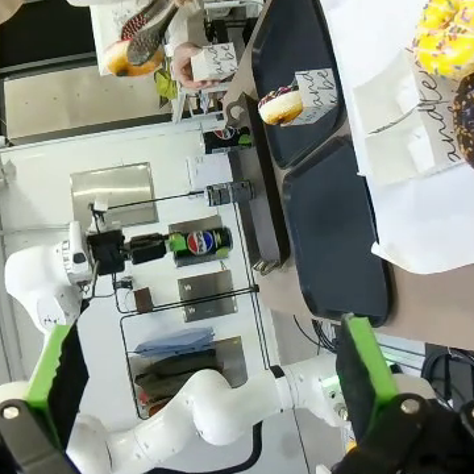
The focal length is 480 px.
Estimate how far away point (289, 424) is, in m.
3.302
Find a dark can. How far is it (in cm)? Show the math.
Location: (229, 138)
Endpoints: (202, 144), (250, 135)
Apparent span = √((250 - 202)² + (144 - 135)²) = 49 px
Actual span ≈ 11.0 cm
Depth = focal length × actual span / apparent span = 480 × 11.0 / 49 = 107.8 cm
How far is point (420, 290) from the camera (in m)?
0.498
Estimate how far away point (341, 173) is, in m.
0.661
